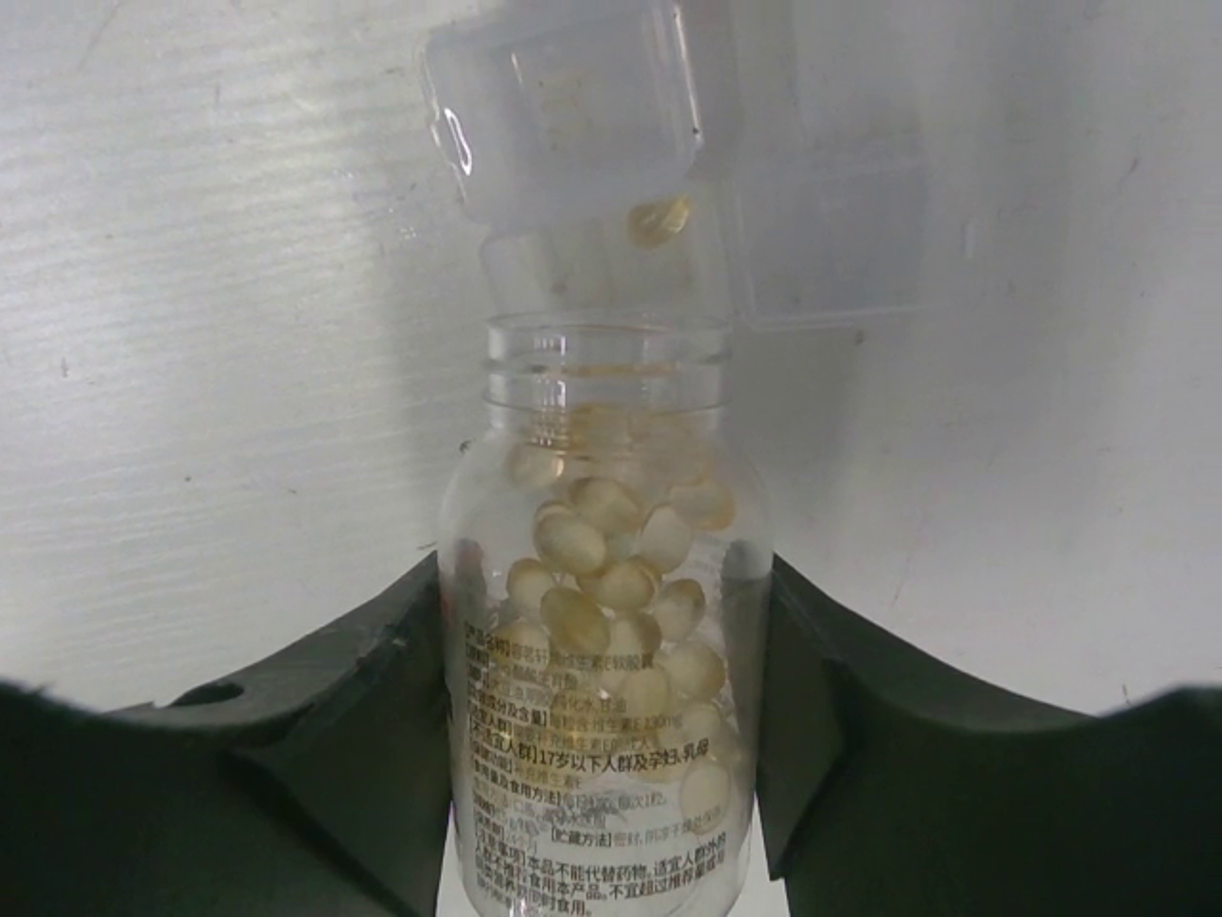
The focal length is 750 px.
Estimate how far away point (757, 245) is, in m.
0.145
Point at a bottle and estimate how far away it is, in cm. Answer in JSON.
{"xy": [604, 553], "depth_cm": 10.0}
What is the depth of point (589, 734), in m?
0.101
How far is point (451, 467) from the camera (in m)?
0.171
